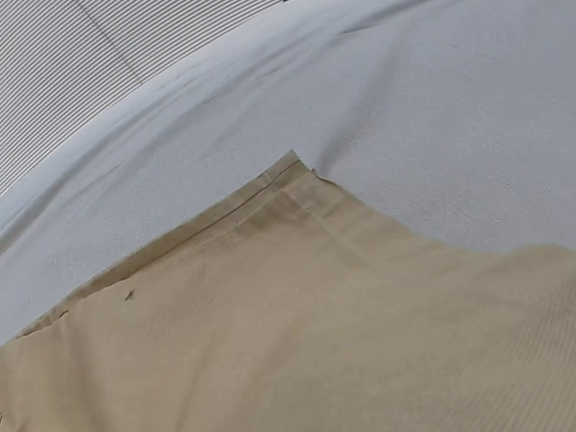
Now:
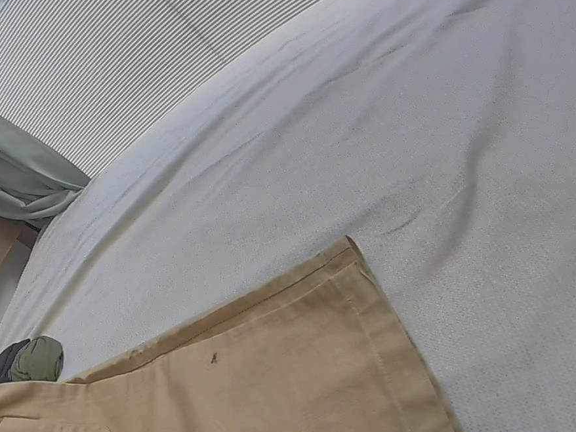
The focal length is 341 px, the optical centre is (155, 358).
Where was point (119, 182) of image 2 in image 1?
[11, 206]
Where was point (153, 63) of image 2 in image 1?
[61, 88]
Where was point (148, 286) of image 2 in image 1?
[1, 315]
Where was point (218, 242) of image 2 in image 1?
[65, 269]
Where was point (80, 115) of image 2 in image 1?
out of view
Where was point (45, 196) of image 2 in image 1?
out of view
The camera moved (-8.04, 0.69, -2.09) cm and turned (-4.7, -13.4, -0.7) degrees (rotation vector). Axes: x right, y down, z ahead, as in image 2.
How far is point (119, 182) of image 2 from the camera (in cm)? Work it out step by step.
Match in image 1: (11, 206)
Lens distortion: too large to triangulate
Estimated depth ≈ 84.7 cm
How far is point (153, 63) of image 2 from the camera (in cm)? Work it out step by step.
Match in image 1: (61, 88)
Lens distortion: too large to triangulate
Estimated depth ≈ 91.6 cm
